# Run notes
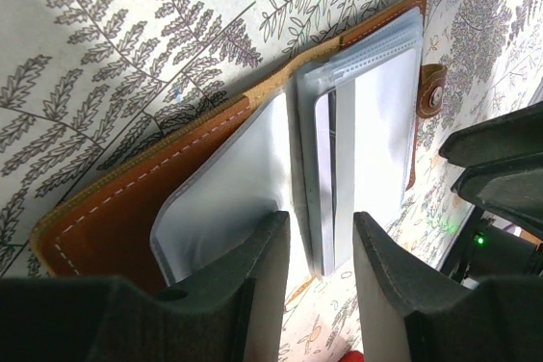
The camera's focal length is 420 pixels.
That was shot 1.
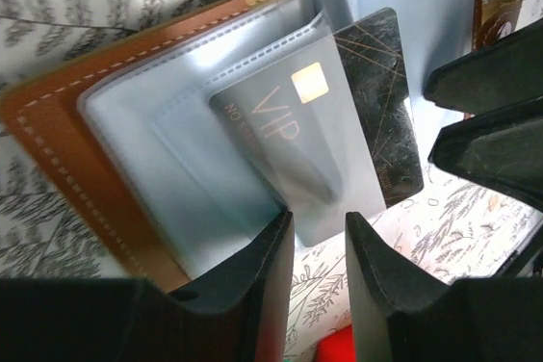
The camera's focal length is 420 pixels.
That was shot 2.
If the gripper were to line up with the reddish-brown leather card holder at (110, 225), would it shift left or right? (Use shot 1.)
left
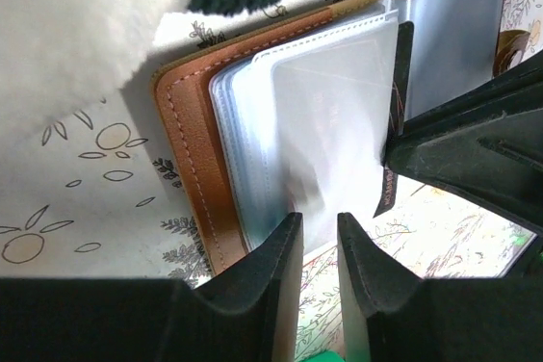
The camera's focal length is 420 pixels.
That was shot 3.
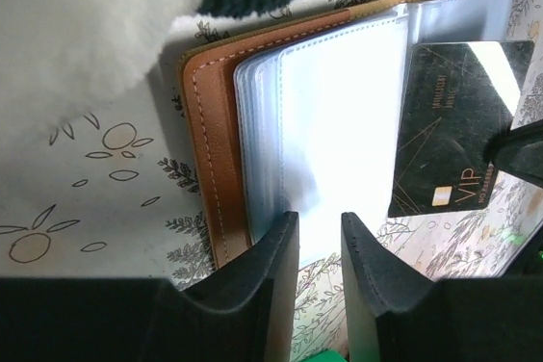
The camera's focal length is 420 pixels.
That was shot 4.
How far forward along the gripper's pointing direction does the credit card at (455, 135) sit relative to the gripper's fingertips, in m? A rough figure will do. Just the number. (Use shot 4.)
0.04
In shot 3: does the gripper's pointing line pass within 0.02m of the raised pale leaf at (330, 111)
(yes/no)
no
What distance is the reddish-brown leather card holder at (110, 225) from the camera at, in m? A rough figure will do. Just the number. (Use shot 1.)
0.09
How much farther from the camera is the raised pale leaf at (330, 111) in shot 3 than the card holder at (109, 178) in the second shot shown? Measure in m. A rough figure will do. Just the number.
0.03
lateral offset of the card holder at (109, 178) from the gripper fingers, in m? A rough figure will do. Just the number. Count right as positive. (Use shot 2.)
-0.05
